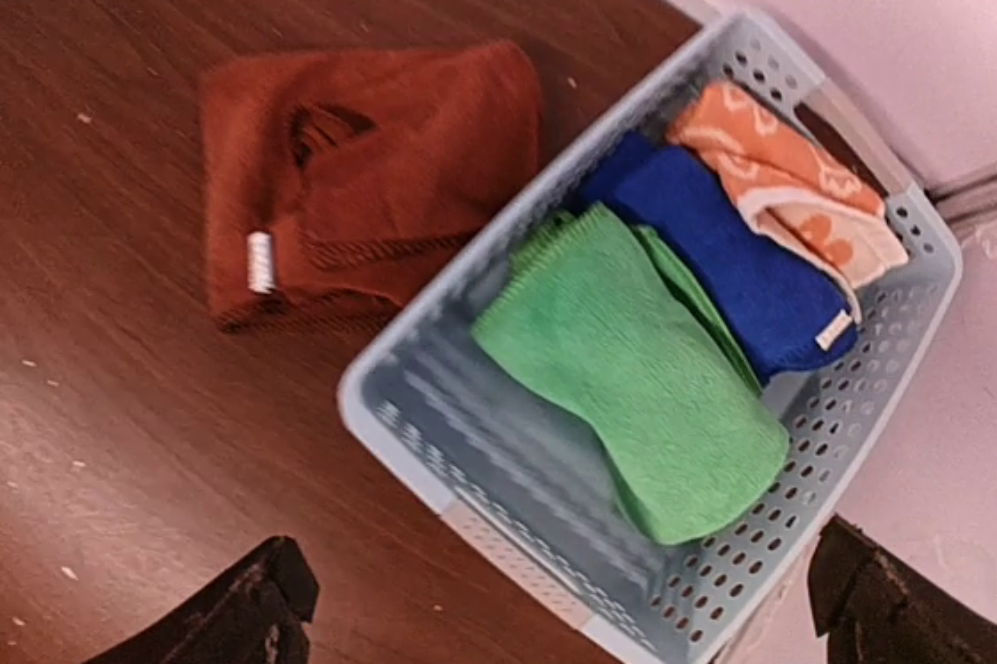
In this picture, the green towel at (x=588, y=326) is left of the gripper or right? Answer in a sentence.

Horizontally, the green towel at (x=588, y=326) is offset from the gripper to the right.

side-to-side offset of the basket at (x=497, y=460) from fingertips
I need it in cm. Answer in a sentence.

I need to move sideways to line up with the basket at (x=497, y=460), and the move is 3.3 centimeters left.

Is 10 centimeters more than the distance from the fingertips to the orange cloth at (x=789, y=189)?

no

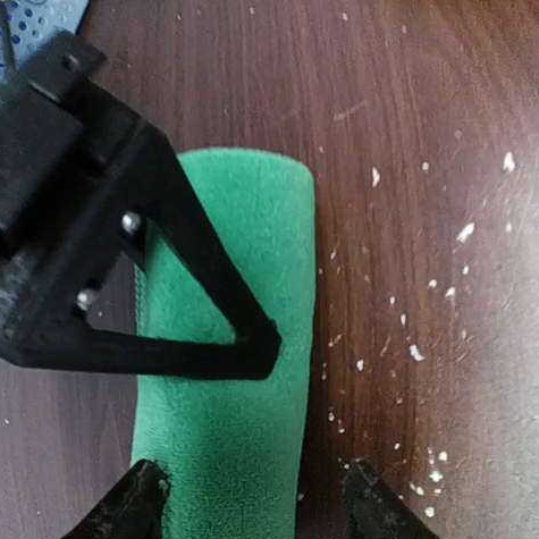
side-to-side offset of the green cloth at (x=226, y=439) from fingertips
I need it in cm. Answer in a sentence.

I need to move sideways to line up with the green cloth at (x=226, y=439), and the move is 0.7 centimeters left.

